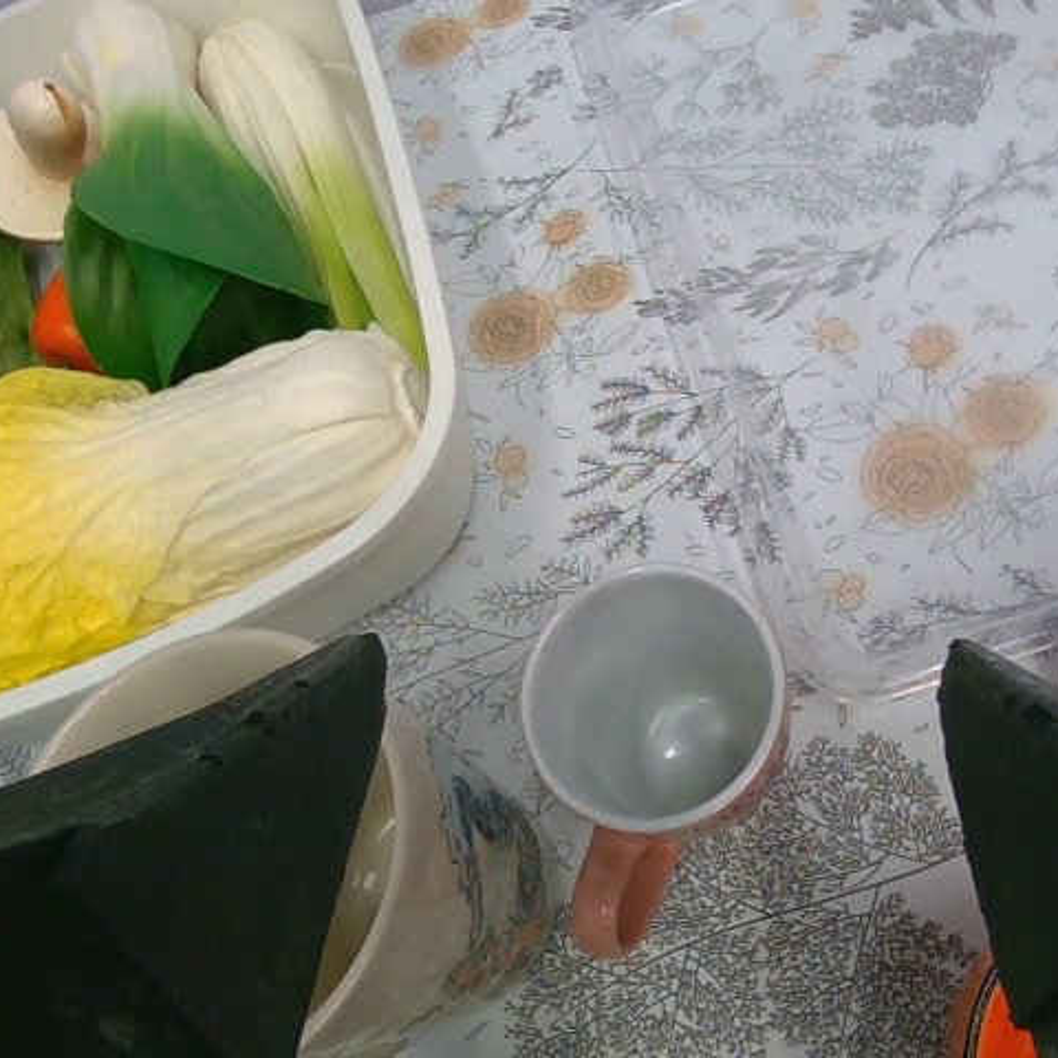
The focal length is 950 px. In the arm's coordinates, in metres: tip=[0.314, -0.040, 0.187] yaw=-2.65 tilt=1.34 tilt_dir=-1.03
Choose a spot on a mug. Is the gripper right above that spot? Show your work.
Mug: pixel (653, 688)
Going straight down, the gripper lands at: (728, 780)
Offset right in the image ≈ -0.034 m
Offset up in the image ≈ 0.047 m
Image right, in the arm's axes = (cos(yaw), sin(yaw)) = (cos(-2.65), sin(-2.65)) = (-0.882, -0.472)
Image up, in the arm's axes = (-sin(yaw), cos(yaw)) = (0.472, -0.882)
Move = offset right × image right + offset up × image up = -0.034 × (-0.882, -0.472) + 0.047 × (0.472, -0.882) = (0.052, -0.025) m
Target = tip + move = (0.314, -0.040) + (0.052, -0.025) = (0.366, -0.065) m
Distance to move = √(0.052² + (-0.025)²) = 0.058 m
Lined up (within 0.02 m)? 0.058 ≥ 0.02, so no
